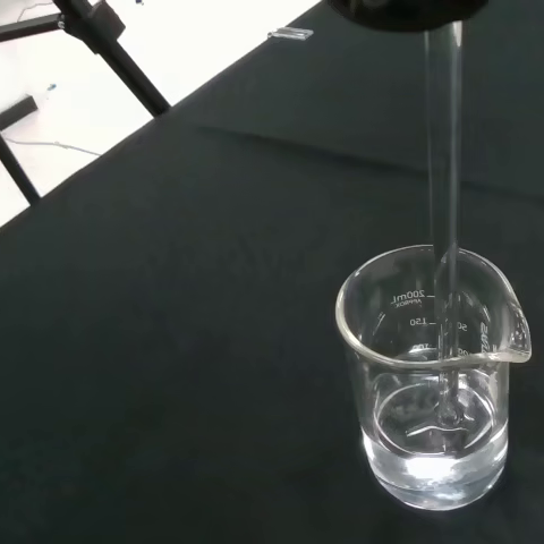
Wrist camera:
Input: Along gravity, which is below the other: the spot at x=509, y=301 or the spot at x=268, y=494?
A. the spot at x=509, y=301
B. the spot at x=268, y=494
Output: B
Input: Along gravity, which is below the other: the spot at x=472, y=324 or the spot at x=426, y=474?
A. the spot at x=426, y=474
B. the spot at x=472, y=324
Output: A
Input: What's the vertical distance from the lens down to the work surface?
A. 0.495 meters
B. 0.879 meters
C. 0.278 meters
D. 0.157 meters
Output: C
